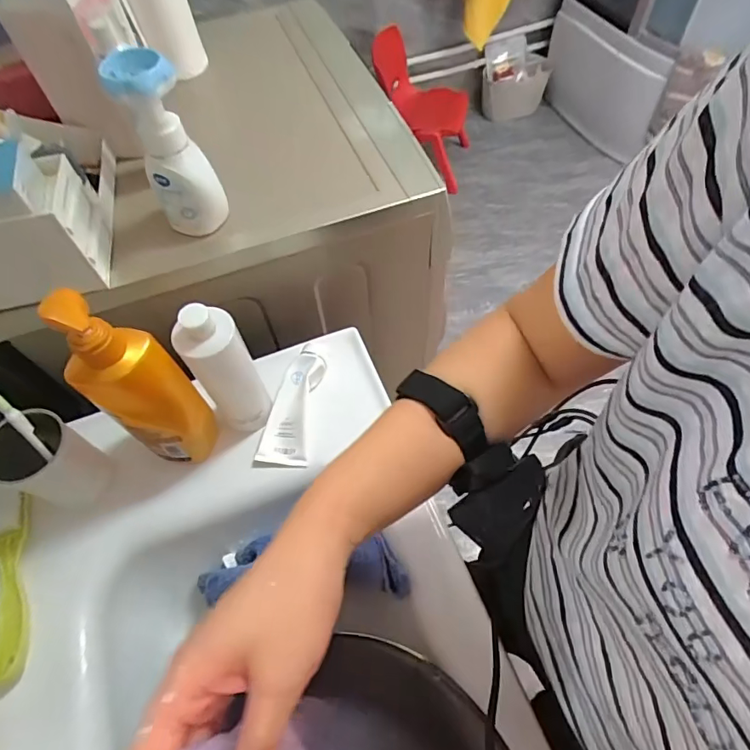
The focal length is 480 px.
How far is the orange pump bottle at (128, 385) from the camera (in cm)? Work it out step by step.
Endpoints: (40, 301), (215, 444)
Real span: about 21.7 cm
Apparent span = sqrt((215 - 40)^2 + (444 - 301)^2) = 226 px
Depth = focal length * real span / apparent span = 480 * 21.7 / 226 = 46.1 cm
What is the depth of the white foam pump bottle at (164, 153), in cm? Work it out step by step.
Endpoints: (124, 47), (212, 233)
Real span: about 21.8 cm
Apparent span = sqrt((212 - 124)^2 + (233 - 47)^2) = 206 px
Depth = focal length * real span / apparent span = 480 * 21.8 / 206 = 50.8 cm
